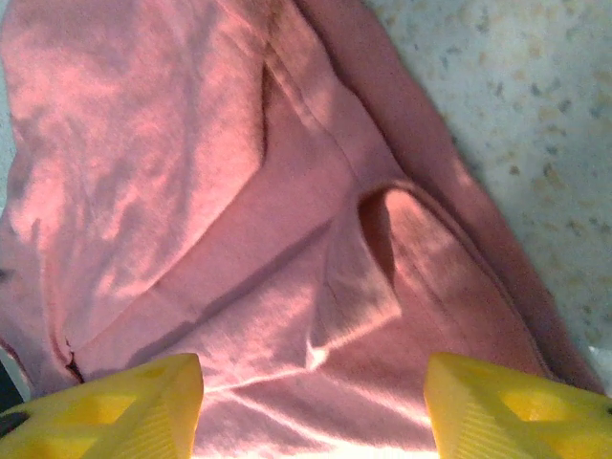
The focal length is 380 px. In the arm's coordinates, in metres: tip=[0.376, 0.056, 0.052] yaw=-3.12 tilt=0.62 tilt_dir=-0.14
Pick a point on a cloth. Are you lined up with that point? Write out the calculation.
Cloth: pixel (241, 191)
Going straight down, the gripper lands at: (356, 328)
Gap right in the image ≈ -0.059 m
Gap up in the image ≈ 0.030 m
Image right, in the arm's axes = (cos(yaw), sin(yaw)) = (cos(-3.12), sin(-3.12)) = (-1.000, -0.022)
Image up, in the arm's axes = (-sin(yaw), cos(yaw)) = (0.022, -1.000)
Move = gap right × image right + gap up × image up = -0.059 × (-1.000, -0.022) + 0.030 × (0.022, -1.000) = (0.060, -0.029) m
New position = tip + move = (0.376, 0.056) + (0.060, -0.029) = (0.436, 0.027) m
Distance to move = √(0.060² + (-0.029)²) = 0.067 m
Lined up (within 0.02 m)? 0.067 ≥ 0.02, so no
